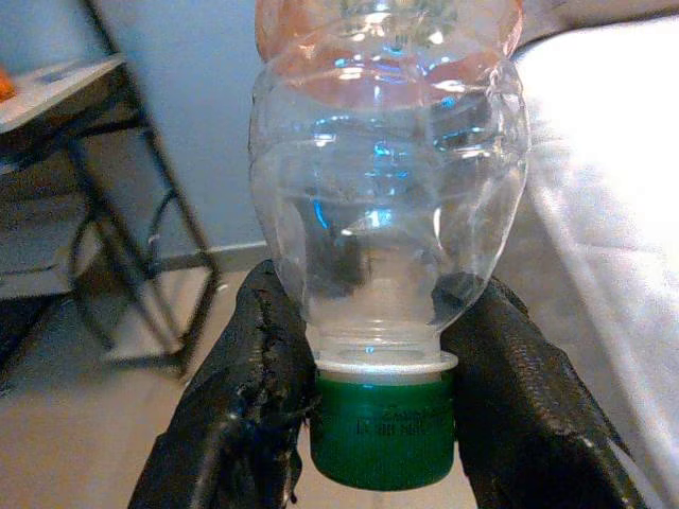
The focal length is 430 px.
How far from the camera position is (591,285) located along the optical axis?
0.41 meters

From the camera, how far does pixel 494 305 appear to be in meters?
0.07

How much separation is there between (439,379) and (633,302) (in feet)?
1.21

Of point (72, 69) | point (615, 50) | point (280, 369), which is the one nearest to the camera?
point (280, 369)

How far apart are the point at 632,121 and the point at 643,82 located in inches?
3.78

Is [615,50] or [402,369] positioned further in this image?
[615,50]

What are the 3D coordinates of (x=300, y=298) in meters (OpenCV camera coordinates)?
(-0.007, 0.008, 0.076)

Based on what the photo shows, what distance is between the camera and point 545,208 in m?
0.50

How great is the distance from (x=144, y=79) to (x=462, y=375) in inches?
43.45

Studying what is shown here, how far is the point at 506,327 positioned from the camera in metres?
0.07

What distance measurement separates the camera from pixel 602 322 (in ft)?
1.29

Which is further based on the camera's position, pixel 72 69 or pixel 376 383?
pixel 72 69

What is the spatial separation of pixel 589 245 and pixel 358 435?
0.43 meters

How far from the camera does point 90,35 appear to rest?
938 mm

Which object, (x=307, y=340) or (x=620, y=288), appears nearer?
(x=307, y=340)

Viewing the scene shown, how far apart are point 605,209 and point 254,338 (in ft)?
1.47

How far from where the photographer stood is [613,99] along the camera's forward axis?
0.51 m

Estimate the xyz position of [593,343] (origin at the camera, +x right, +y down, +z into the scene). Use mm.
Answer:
(243, 86, 414)

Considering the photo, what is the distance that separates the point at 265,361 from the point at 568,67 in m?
0.70

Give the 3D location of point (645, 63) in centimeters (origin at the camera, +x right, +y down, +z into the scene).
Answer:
(39.6, -24.7, 56.0)

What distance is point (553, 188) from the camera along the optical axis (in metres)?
0.49

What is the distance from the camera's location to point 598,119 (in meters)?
0.50

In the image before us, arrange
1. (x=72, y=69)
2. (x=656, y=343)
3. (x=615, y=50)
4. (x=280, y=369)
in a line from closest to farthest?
(x=280, y=369), (x=656, y=343), (x=615, y=50), (x=72, y=69)
